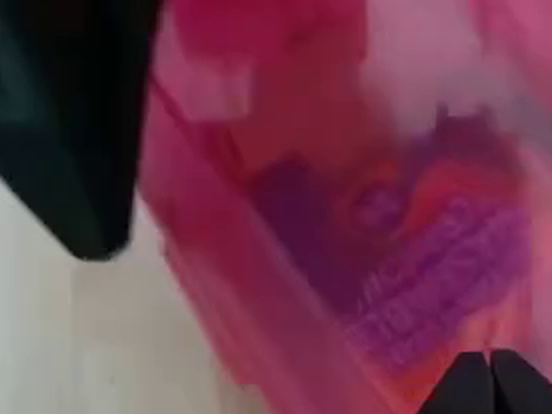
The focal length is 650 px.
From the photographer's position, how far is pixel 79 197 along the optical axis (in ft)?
0.48

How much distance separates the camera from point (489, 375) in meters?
0.09

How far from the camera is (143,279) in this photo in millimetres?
238

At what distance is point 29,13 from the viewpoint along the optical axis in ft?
0.41

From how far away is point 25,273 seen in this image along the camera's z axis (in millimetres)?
260

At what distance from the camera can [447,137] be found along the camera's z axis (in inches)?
7.71

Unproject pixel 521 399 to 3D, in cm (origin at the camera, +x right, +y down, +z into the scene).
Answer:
(3.1, 2.5, 7.7)

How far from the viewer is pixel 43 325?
9.58 inches

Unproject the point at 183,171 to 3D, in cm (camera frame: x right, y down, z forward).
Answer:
(-2.6, -1.0, 19.8)

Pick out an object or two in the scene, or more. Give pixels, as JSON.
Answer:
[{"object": "crayon box", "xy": [435, 275]}]

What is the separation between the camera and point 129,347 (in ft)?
0.74
